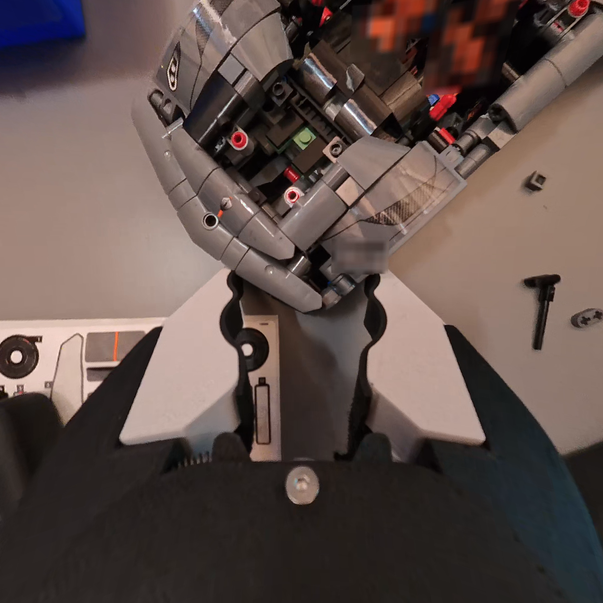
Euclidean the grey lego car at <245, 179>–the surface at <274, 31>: 52 millimetres
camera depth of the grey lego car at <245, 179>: 121 millimetres
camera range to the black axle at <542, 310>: 151 millimetres
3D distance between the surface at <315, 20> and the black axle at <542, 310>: 176 millimetres
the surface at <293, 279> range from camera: 116 millimetres
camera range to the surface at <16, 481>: 129 millimetres
